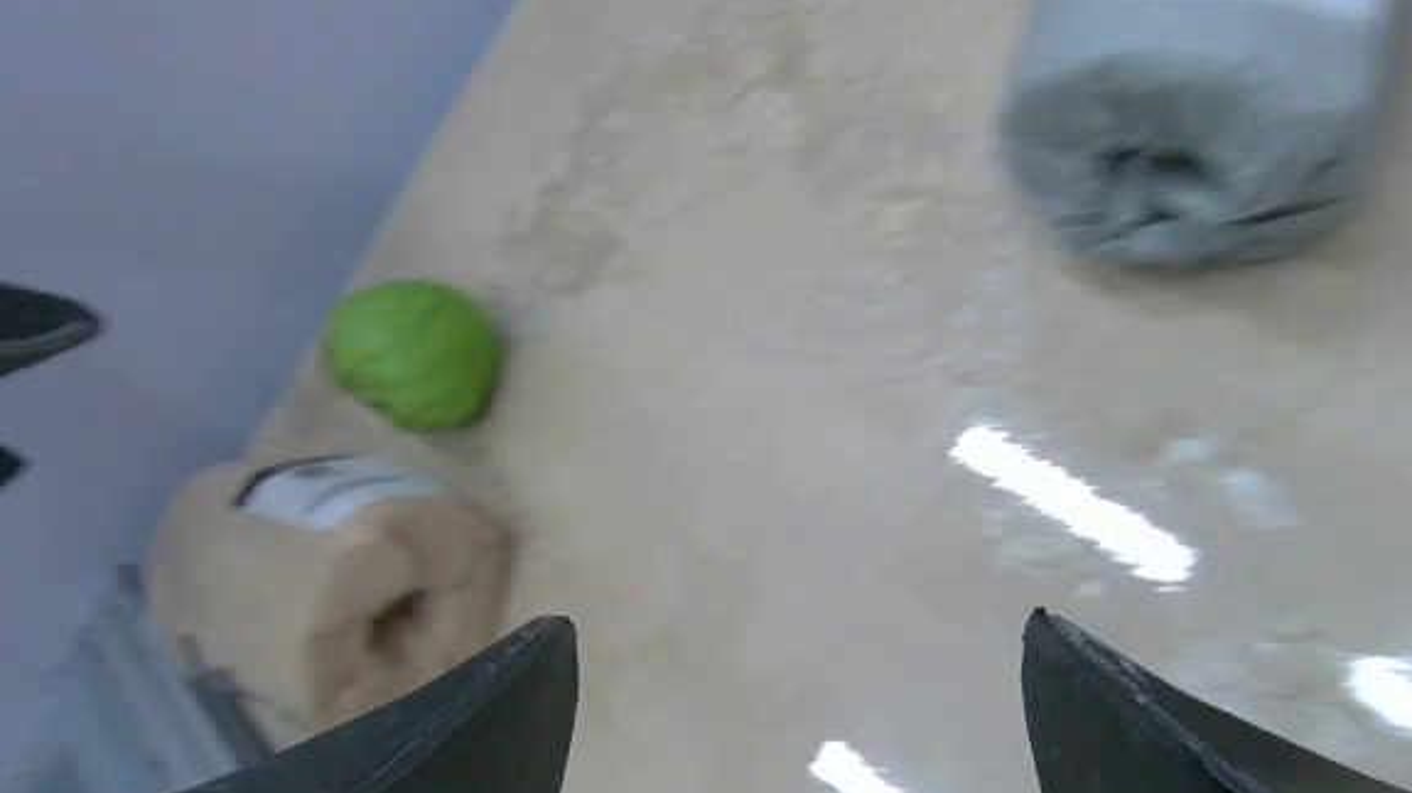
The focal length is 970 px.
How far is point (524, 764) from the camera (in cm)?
12.2
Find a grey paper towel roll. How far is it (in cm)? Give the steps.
Pixel: (1197, 99)
Opposite edges: (1010, 92), (1388, 92)
Apparent size = 1388 − 1010 = 378 px
Real size ≈ 9.6 cm
Distance from the camera = focal length × real size ÷ apparent size = 970 × 9.6 ÷ 378 = 24.6 cm
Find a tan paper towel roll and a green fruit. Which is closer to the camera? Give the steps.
Tan paper towel roll: pixel (330, 580), depth ≈ 36.2 cm
Green fruit: pixel (411, 347), depth ≈ 42.7 cm
Depths: 36.2 < 42.7
Answer: tan paper towel roll
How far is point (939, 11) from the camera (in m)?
0.404
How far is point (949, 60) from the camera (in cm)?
39.6
